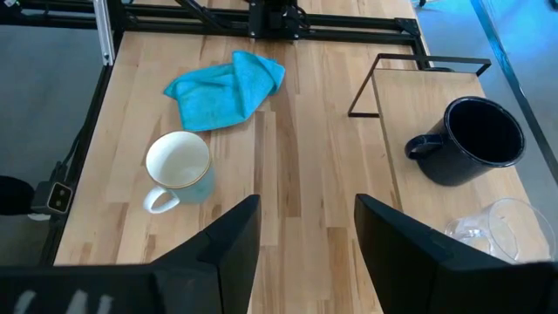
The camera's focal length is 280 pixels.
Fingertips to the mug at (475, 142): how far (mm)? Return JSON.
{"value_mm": 390}
